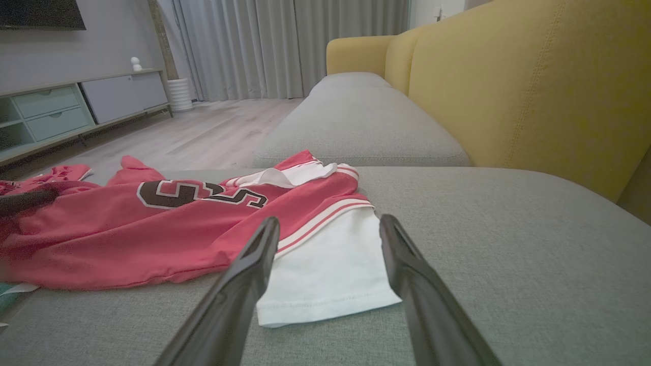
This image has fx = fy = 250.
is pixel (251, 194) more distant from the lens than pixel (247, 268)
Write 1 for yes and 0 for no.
1
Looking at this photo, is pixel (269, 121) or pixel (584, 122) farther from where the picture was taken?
pixel (269, 121)
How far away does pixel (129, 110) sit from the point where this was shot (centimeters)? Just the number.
219.9
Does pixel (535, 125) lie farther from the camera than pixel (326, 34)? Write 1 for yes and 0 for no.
0
